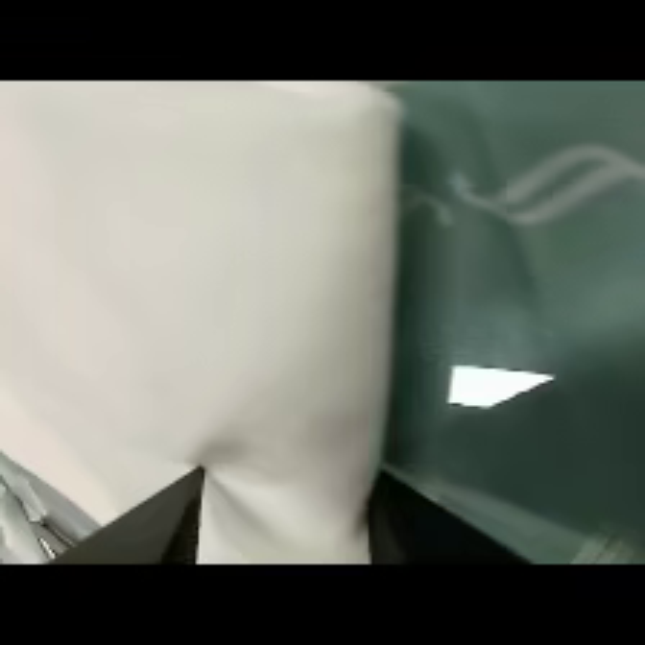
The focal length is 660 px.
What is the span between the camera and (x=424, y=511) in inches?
6.12

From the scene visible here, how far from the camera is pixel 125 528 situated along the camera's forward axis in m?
0.14

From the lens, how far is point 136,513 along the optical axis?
0.504 ft

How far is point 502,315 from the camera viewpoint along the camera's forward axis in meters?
0.12

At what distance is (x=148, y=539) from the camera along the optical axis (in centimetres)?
14.1
